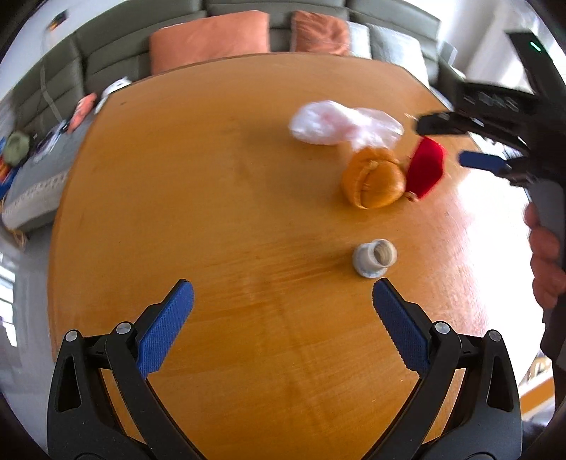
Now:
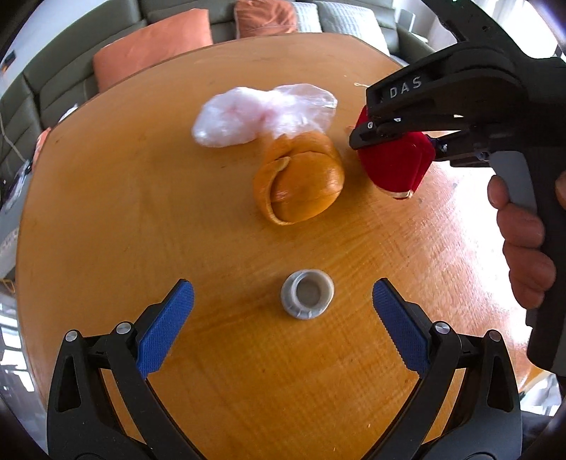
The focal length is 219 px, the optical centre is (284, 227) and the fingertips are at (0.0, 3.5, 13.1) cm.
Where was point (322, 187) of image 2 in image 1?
[394, 186]
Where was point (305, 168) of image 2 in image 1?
[386, 171]
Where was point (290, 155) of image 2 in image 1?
[376, 161]
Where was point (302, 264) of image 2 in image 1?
[369, 239]
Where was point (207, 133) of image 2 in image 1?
[305, 130]
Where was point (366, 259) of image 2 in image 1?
[409, 245]
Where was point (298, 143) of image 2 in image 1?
[379, 153]
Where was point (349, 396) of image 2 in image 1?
[392, 349]
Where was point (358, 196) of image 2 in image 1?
[407, 201]
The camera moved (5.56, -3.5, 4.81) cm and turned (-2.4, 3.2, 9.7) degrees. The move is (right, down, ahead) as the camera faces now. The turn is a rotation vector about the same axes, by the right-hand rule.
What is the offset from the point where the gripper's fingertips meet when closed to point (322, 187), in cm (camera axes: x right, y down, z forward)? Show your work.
Match in image 1: (394, 186)
Lens distortion: too large to triangulate
Estimated depth ≈ 13.2 cm
Right of the camera = (x − centre x) × depth ÷ focal length = (322 − 284) × 13.2 ÷ 219 = 2.3 cm
Down from the camera = (y − centre y) × depth ÷ focal length = (187 − 227) × 13.2 ÷ 219 = -2.4 cm
Offset = (right, down, depth) − fingertips = (2.3, -2.4, 13.2) − (0.0, 3.5, 13.1) = (2.3, -5.9, 0.1) cm
Is that point where the fingertips would close? no
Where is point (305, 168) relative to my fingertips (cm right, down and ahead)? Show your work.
Match in image 1: (386, 171)
Lens distortion: too large to triangulate
Estimated depth ≈ 13.0 cm
Right of the camera = (x − centre x) × depth ÷ focal length = (305 − 284) × 13.0 ÷ 219 = 1.2 cm
Down from the camera = (y − centre y) × depth ÷ focal length = (168 − 227) × 13.0 ÷ 219 = -3.5 cm
Offset = (right, down, depth) − fingertips = (1.2, -3.5, 13.0) − (0.0, 3.5, 13.1) = (1.2, -7.0, -0.1) cm
Is that point where the fingertips would close? no
